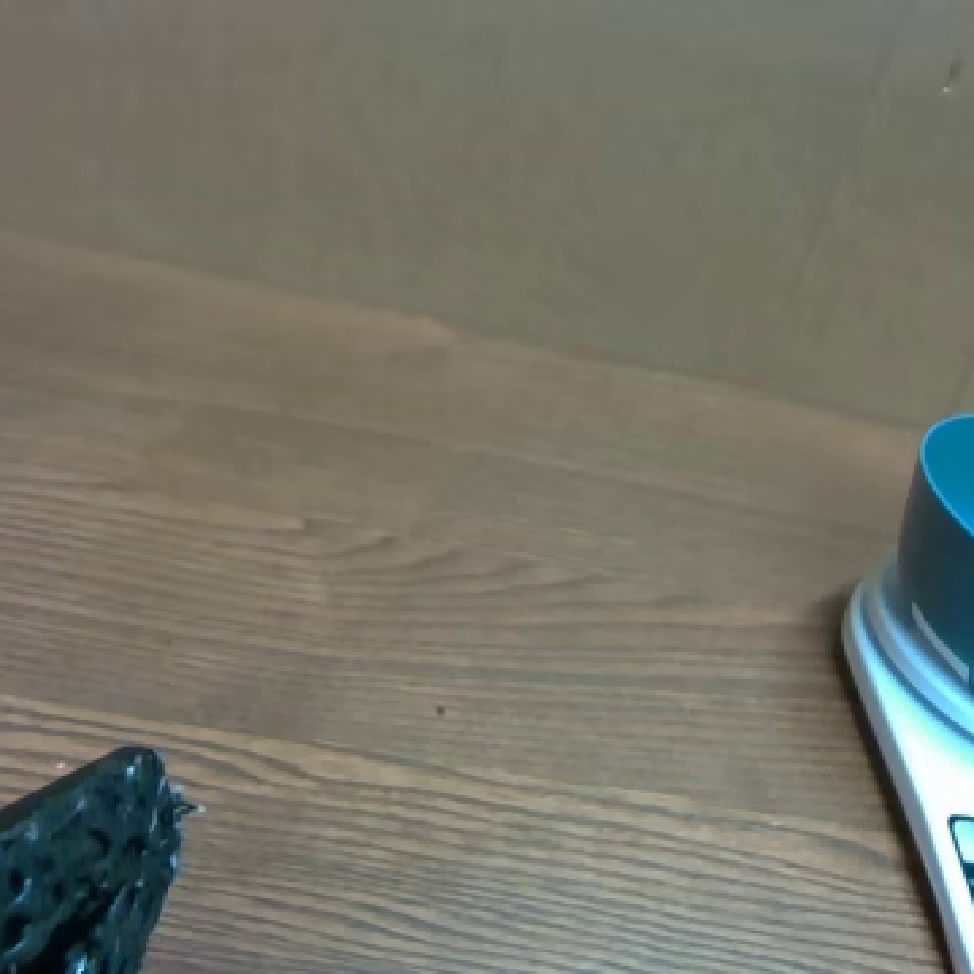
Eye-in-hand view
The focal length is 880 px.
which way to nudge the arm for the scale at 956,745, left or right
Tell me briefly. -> Easy: right.
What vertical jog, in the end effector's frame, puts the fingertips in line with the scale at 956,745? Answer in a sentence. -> Move 15.8 centimetres down.
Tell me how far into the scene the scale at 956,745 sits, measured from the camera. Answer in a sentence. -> The depth is 32.8 centimetres.
